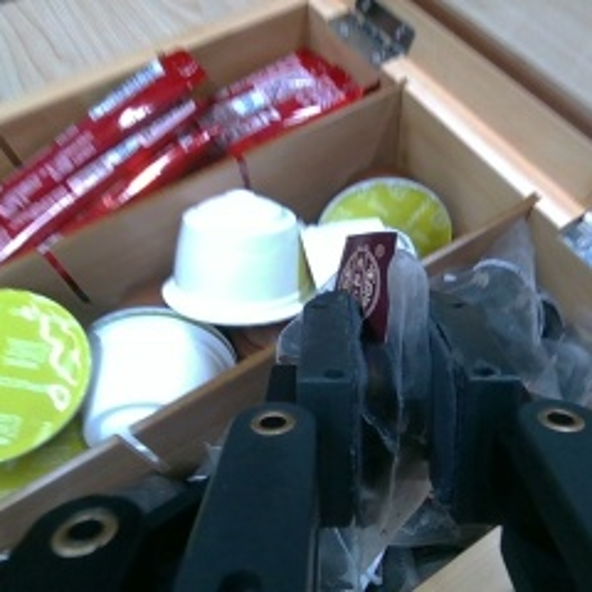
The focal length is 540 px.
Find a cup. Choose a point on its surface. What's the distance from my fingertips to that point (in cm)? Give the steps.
Where the fingertips would meet: at (379, 327), depth ≈ 11.2 cm
Cup: at (238, 284), depth ≈ 16.6 cm
Ahead = object depth − fingertip depth = 16.6 − 11.2 = 5.4 cm
Right of the fingertips ≈ -3.9 cm
Down from the fingertips ≈ -1.0 cm
Straight-line distance = √(ahead² + right² + down²) = √(5.4² + (-3.9)² + (-1.0)²) = 6.7 cm
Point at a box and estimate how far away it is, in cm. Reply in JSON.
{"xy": [474, 119], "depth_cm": 18.9}
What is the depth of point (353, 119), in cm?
19.8
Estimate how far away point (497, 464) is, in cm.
7.8
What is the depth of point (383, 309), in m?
0.094
